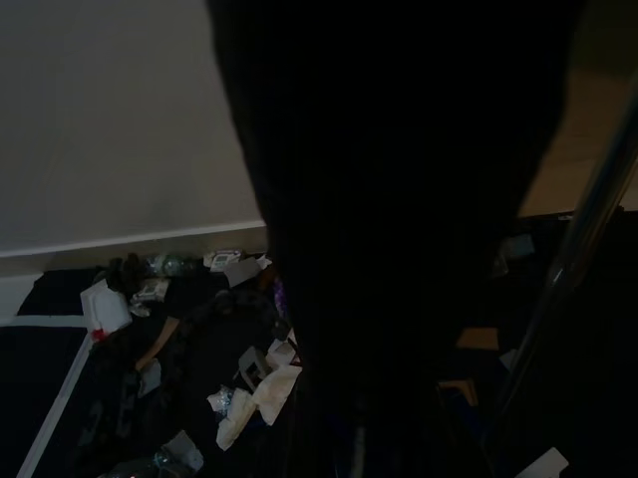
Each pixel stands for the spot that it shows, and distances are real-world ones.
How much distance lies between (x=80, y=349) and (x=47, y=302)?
0.454 feet

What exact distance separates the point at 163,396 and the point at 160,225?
0.242 m

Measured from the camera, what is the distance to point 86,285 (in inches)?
25.29

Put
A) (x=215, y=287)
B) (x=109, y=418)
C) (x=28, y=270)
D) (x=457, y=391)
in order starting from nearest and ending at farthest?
1. (x=457, y=391)
2. (x=109, y=418)
3. (x=215, y=287)
4. (x=28, y=270)

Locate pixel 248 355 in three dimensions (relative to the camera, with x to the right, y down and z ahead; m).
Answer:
(-0.087, 0.131, 0.471)

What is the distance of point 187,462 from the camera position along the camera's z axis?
16.81 inches

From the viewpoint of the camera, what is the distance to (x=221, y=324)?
530mm

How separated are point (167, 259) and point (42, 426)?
0.855ft

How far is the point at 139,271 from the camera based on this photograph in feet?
1.951

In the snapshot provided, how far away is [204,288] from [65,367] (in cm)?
21.9

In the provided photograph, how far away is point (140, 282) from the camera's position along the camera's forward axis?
0.598 meters

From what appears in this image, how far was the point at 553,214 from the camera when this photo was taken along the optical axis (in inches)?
19.30

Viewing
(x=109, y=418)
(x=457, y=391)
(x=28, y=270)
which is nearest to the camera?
(x=457, y=391)

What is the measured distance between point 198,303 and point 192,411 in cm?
15.0

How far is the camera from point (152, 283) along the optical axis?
59.7cm

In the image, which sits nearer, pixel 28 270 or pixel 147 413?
pixel 147 413

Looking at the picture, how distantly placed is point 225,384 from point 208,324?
0.094 metres

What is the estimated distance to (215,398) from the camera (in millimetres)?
461

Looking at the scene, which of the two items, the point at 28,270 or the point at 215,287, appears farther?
the point at 28,270

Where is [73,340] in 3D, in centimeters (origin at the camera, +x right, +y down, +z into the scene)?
(-36.4, 14.0, 57.9)

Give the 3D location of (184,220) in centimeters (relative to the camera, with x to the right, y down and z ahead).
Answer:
(-19.8, -3.3, 57.3)

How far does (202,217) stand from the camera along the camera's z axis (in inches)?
22.29
